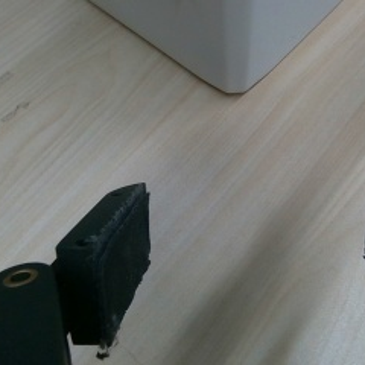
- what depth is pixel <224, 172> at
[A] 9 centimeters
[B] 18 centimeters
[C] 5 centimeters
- B
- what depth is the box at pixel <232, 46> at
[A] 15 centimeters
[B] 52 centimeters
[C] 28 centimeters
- A
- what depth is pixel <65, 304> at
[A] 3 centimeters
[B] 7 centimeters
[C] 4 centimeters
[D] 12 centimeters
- B
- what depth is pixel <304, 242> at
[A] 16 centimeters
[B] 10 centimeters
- A
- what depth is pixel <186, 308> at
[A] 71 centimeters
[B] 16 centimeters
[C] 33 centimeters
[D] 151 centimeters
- B
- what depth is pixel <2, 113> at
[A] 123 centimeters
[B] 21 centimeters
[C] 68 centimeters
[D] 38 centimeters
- B
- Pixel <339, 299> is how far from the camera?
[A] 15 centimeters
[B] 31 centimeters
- A
